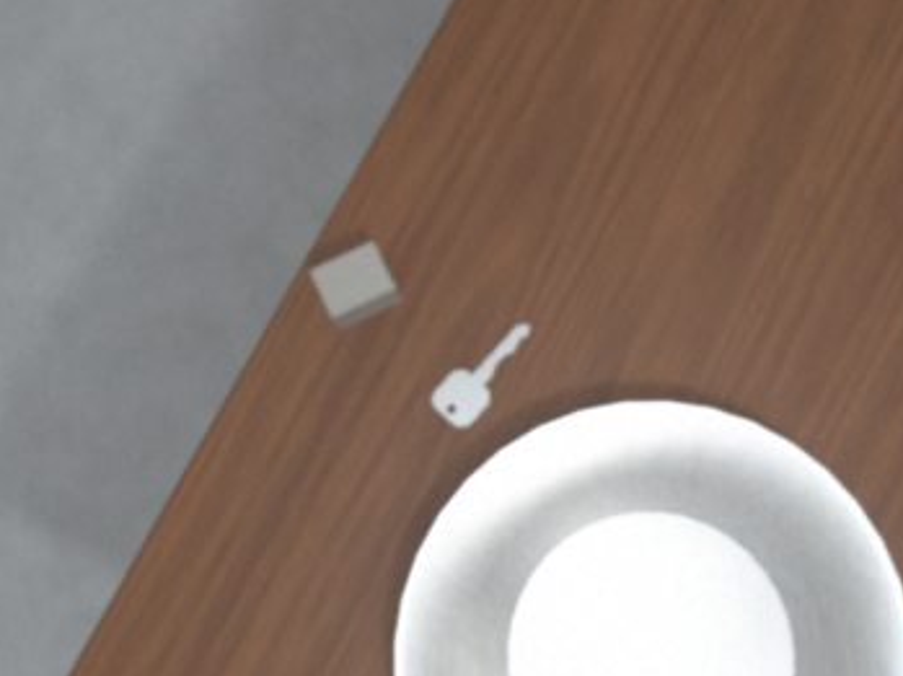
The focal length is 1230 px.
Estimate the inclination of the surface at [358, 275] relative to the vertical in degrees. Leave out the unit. 90
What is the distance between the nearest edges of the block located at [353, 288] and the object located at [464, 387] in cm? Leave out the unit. 3.7
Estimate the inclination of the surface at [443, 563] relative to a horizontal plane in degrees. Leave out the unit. 30
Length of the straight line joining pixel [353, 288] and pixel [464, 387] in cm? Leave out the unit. 6.0
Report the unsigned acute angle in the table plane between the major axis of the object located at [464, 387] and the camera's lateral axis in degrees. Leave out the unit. 47
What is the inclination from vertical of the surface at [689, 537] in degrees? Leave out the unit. 90
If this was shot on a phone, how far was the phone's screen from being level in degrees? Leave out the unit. 12
